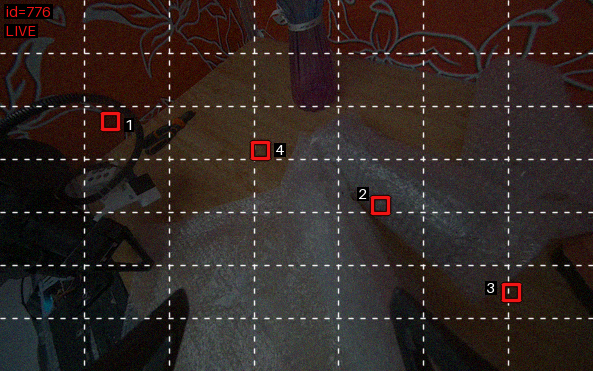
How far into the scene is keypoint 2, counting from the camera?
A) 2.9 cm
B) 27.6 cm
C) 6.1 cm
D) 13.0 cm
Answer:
B) 27.6 cm
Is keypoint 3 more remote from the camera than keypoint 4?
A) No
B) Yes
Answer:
A) No
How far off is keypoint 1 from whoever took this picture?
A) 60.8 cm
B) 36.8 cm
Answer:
A) 60.8 cm
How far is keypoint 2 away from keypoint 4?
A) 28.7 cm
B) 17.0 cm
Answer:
A) 28.7 cm
